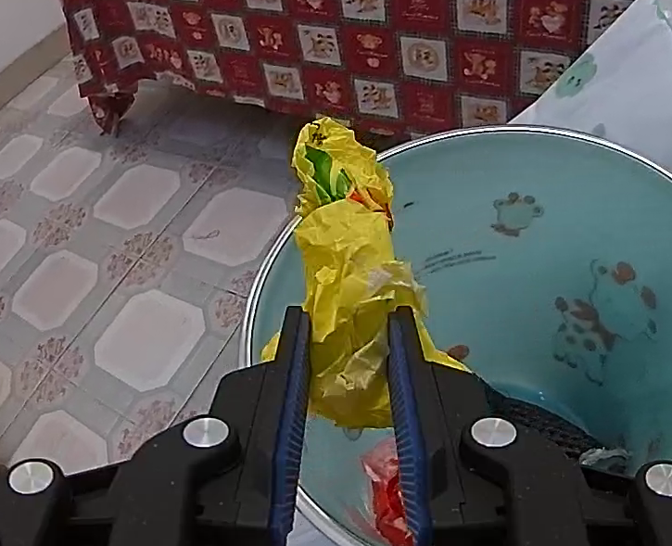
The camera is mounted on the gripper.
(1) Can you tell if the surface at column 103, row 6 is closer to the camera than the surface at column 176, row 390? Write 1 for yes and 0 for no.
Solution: 0
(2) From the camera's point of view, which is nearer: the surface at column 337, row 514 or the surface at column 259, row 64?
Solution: the surface at column 337, row 514
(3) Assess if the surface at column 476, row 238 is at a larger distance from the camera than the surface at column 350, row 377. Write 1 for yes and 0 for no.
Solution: 1
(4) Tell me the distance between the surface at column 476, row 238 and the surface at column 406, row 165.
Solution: 70 mm
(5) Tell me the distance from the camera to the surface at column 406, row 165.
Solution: 289 mm
